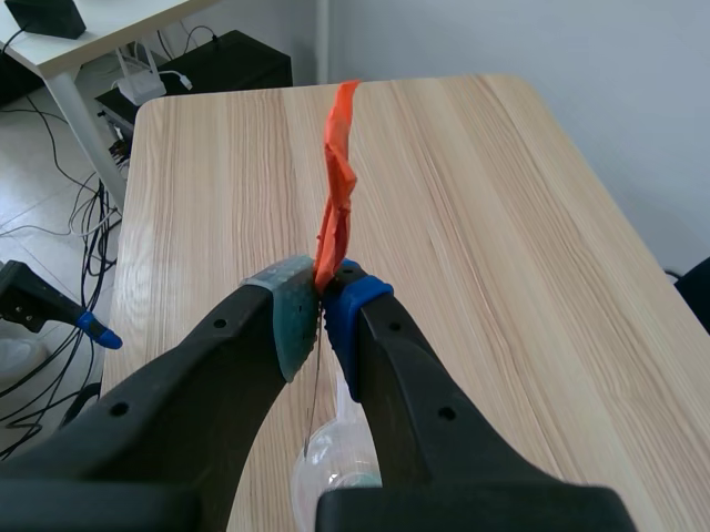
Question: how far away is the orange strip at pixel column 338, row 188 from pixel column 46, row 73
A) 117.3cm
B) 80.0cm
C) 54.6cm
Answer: B

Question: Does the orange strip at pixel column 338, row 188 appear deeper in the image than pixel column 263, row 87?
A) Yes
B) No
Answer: B

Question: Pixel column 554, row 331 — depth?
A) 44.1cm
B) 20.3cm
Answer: A

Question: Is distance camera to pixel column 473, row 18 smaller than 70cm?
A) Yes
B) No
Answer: B

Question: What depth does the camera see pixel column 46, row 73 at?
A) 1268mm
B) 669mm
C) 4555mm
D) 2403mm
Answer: B

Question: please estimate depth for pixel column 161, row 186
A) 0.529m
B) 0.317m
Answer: A

